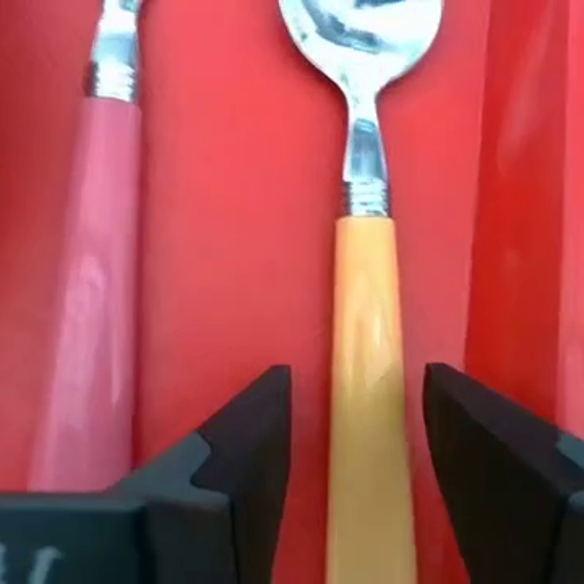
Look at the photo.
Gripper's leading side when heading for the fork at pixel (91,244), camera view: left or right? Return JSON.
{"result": "left"}
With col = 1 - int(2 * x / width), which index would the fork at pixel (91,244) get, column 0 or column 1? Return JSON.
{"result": "column 1"}
